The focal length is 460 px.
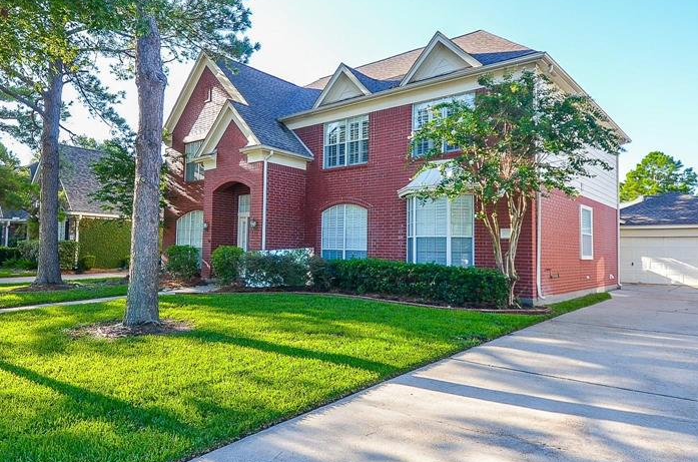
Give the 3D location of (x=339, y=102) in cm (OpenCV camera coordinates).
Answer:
(-36, -421, 1490)

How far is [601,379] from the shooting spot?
19.2ft

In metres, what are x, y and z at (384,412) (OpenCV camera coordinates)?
(0.29, 1.67, 4.39)

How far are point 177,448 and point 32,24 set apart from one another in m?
6.67

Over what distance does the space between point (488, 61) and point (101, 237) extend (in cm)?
2016

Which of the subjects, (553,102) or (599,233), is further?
(599,233)

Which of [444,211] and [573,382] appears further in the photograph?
[444,211]

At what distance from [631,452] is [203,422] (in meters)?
3.34

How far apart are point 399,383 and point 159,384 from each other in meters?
2.60

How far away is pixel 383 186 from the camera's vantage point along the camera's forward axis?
14.3m

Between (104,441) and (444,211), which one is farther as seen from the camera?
(444,211)

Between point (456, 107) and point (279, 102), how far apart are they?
8749 mm

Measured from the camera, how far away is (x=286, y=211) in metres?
15.2

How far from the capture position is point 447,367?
238 inches

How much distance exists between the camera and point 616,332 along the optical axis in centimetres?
895

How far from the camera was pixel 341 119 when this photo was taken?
604 inches

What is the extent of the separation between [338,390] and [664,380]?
3883 mm

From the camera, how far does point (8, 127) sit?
13869mm

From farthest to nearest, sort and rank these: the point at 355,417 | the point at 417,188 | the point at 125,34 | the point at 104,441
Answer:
the point at 417,188 → the point at 125,34 → the point at 355,417 → the point at 104,441

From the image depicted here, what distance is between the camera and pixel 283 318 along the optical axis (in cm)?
846

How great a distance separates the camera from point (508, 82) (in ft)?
36.1

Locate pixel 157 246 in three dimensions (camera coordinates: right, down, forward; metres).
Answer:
(-3.42, 0.27, 7.77)

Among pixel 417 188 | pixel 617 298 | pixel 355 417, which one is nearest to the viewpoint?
pixel 355 417
